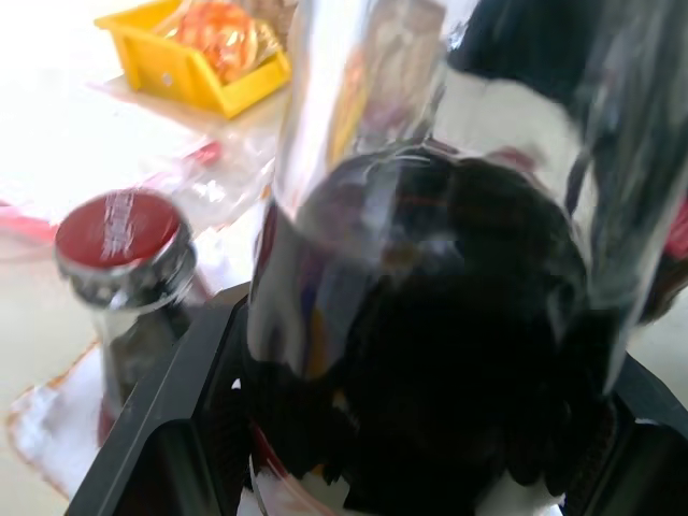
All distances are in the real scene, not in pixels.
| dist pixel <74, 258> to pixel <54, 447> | 8.9 cm |
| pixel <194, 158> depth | 36.8 cm |
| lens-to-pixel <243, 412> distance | 6.9 cm |
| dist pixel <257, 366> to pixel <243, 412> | 0.9 cm |
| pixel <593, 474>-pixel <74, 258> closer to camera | pixel <593, 474> |
